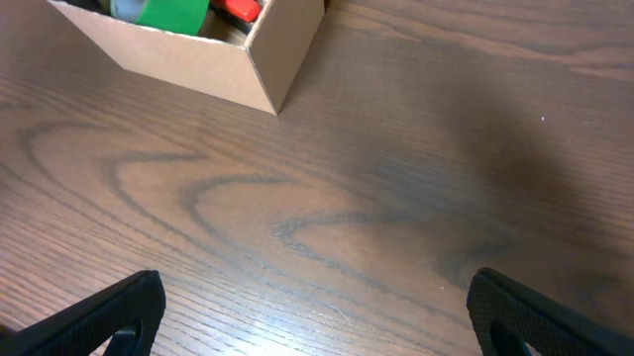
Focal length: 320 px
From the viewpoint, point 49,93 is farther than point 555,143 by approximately 0.076 m.
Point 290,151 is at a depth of 0.304 m.
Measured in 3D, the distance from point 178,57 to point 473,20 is 0.292 m.
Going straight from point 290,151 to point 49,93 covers 0.289 m.
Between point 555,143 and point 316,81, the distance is 0.225 m.
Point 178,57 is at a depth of 0.278 m.
